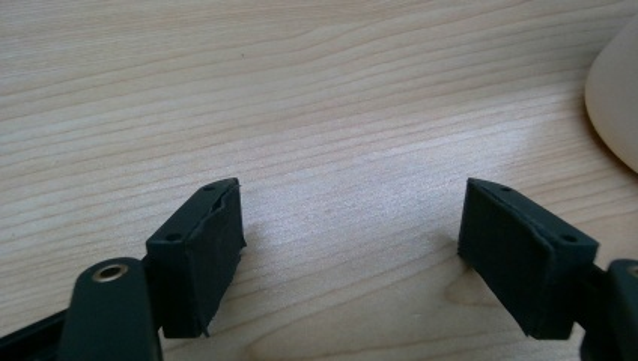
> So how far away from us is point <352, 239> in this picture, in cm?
~10.6cm.
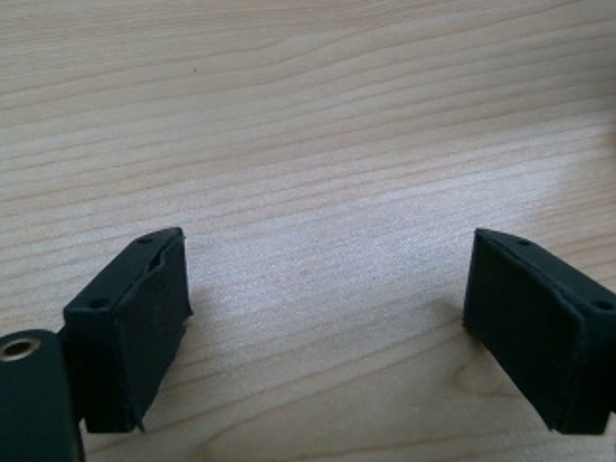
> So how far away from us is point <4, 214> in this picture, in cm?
~11.5cm.
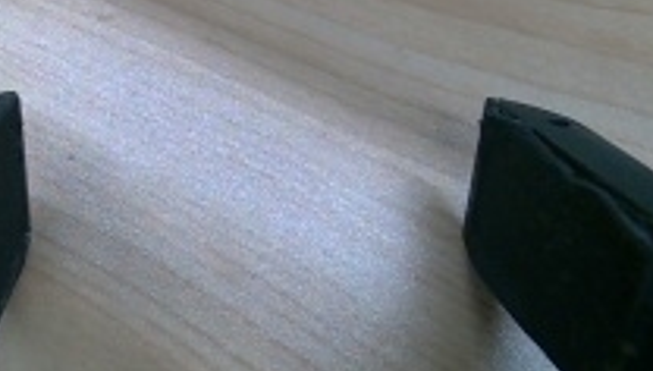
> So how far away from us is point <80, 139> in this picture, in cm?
~10.6cm.
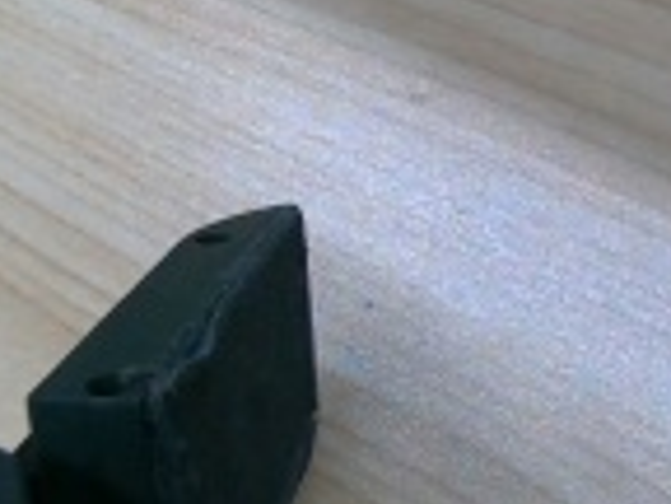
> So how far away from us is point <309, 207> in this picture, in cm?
~12.0cm.
